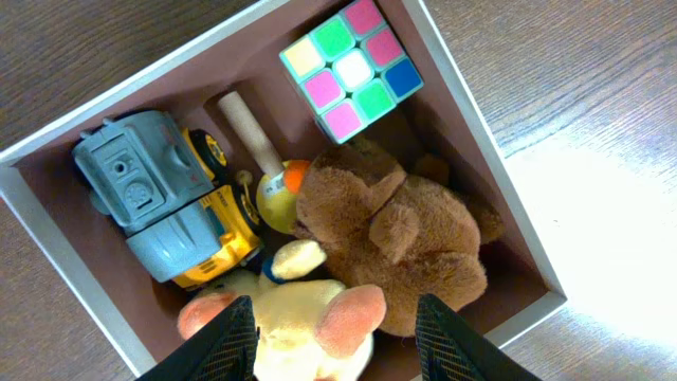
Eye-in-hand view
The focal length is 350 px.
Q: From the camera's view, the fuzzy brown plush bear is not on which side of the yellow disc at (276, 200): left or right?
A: Left.
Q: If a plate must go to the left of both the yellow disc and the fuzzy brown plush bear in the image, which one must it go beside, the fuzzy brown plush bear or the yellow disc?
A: The yellow disc.
